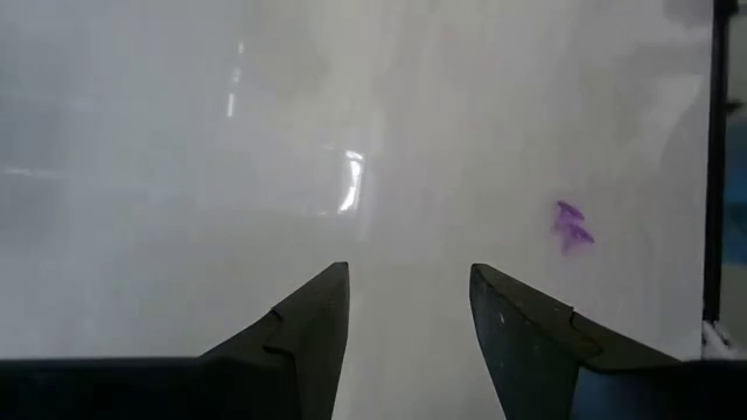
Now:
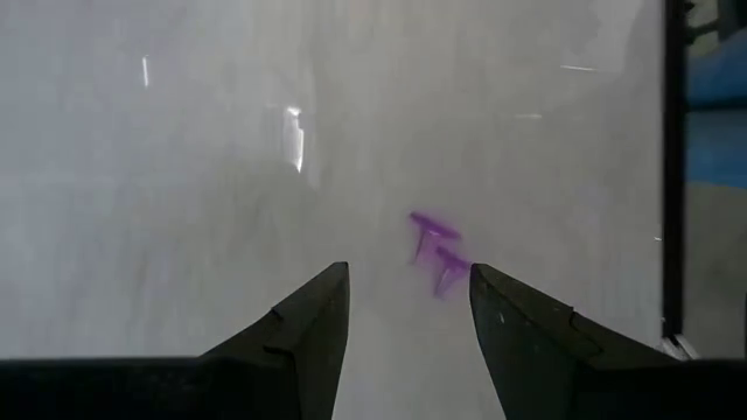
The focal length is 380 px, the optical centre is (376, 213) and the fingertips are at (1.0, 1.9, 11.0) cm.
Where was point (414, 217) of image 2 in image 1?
[559, 203]
